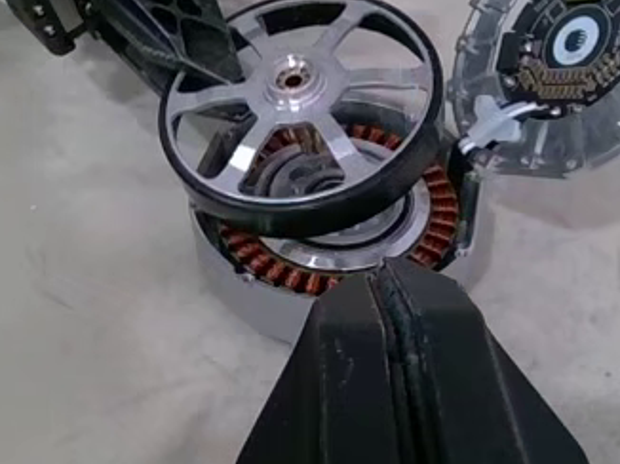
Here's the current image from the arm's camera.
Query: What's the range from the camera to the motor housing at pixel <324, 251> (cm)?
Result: 22.6 centimetres or so.
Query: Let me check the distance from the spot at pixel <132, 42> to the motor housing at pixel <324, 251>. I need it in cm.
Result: Estimated: 9.0 centimetres.
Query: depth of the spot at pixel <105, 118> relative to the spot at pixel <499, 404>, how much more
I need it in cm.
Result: By about 24.0 centimetres.
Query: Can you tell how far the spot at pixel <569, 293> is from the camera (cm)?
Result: It's roughly 24.5 centimetres from the lens.
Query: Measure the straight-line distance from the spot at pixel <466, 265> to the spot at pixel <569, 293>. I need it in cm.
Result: About 3.7 centimetres.
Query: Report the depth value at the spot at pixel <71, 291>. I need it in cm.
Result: It's about 25.0 centimetres away.
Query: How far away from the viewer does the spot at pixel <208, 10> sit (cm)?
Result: It's about 23.2 centimetres away.
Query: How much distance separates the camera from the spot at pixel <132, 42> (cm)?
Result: I'd estimate 23.8 centimetres.
